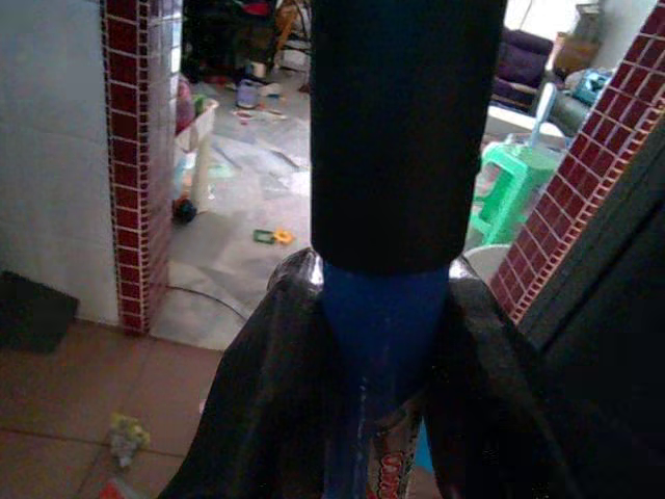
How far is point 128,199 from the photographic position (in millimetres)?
829

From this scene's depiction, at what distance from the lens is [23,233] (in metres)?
0.903

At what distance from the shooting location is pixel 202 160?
1.381m

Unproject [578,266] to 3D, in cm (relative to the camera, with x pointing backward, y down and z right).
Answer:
(-93.6, 4.5, 54.2)

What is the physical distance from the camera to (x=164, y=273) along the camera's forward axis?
107.9 centimetres

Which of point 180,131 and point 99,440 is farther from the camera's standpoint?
point 180,131

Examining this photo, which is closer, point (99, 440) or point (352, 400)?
point (352, 400)

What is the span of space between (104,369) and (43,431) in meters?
0.155

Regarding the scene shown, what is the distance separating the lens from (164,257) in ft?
3.445

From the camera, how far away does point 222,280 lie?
4.108 feet

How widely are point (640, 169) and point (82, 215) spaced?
111.1cm

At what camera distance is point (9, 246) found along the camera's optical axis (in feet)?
3.027

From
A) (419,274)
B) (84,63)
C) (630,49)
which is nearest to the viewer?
(419,274)

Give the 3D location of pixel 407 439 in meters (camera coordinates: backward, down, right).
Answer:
(-0.082, 0.038, 0.014)

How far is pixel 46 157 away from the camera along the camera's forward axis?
0.805m

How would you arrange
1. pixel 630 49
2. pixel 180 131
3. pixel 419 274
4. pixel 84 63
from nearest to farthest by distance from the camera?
pixel 419 274 → pixel 84 63 → pixel 630 49 → pixel 180 131

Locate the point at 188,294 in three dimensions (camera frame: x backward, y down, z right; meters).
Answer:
(-1.173, 0.135, -0.406)

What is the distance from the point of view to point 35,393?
34.14 inches

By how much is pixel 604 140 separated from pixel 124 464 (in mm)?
1146

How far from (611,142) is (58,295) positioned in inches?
49.08

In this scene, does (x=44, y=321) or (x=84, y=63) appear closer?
(x=84, y=63)

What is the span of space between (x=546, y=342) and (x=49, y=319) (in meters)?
1.181

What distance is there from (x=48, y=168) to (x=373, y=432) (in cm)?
94.8
